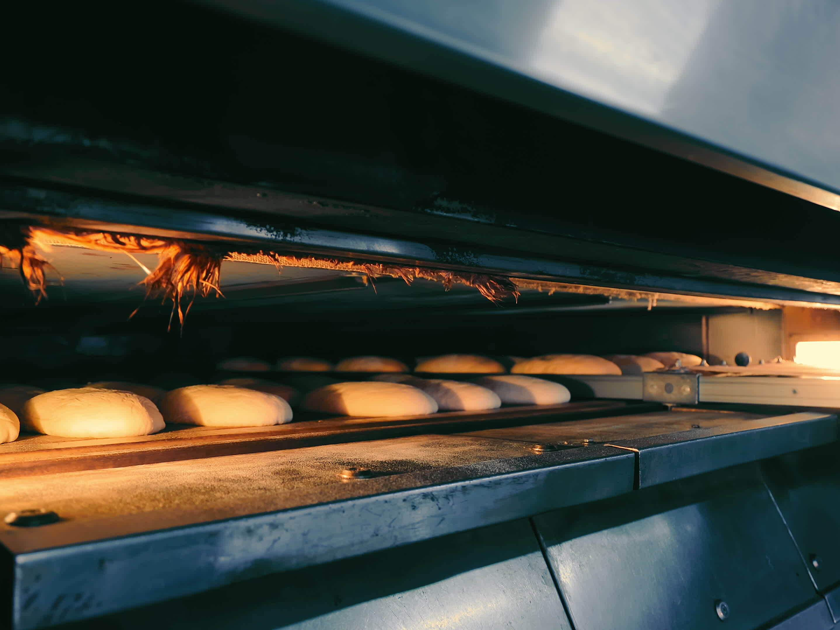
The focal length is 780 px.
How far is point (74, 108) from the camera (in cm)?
54.8
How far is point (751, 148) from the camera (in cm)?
61.8
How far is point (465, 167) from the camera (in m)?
0.74
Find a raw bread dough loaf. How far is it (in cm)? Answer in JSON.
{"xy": [92, 414], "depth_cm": 102.9}
